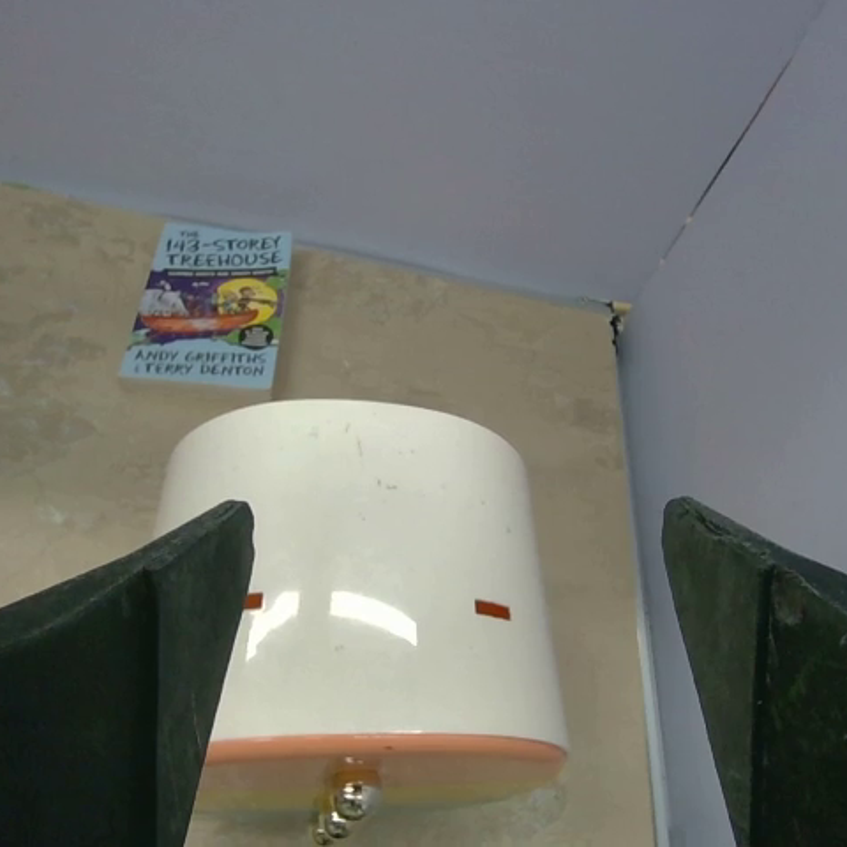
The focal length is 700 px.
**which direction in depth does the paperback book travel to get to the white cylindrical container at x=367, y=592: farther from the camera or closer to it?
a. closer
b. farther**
a

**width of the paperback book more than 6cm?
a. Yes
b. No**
a

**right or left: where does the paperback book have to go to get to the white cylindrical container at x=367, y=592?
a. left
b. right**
b

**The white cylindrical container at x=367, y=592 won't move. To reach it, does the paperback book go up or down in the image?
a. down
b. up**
a

